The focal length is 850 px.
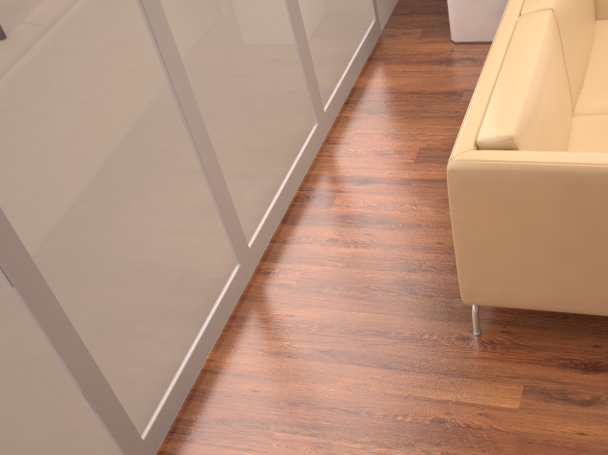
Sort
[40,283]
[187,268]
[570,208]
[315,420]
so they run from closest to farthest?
[40,283], [570,208], [315,420], [187,268]

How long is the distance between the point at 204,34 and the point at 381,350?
1.34 m

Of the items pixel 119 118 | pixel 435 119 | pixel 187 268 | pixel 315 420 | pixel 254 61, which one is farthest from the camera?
pixel 435 119

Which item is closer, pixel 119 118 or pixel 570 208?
pixel 570 208

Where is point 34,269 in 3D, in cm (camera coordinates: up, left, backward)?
(-12, 76, -246)

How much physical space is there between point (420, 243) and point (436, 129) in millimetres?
843

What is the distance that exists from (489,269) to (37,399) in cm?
153

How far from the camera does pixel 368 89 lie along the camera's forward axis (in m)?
4.71

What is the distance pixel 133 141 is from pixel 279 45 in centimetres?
120

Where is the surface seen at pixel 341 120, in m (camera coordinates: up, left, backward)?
(0.54, -0.20, -4.53)

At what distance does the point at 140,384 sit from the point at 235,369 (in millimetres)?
467

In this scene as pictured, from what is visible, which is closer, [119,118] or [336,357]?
[119,118]

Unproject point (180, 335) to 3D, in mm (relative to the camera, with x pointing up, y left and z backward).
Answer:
(-407, 461, -3201)

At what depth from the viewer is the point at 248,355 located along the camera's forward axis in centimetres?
336

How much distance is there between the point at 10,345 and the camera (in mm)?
2380

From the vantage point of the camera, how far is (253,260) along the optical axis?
372 centimetres

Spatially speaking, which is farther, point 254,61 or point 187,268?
point 254,61

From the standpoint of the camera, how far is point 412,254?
3606mm

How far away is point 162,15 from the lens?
9.92 ft

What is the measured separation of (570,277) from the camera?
2822 millimetres

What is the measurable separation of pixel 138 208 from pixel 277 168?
110 cm

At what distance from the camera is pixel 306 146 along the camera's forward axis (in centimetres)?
419

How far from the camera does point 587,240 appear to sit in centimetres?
270
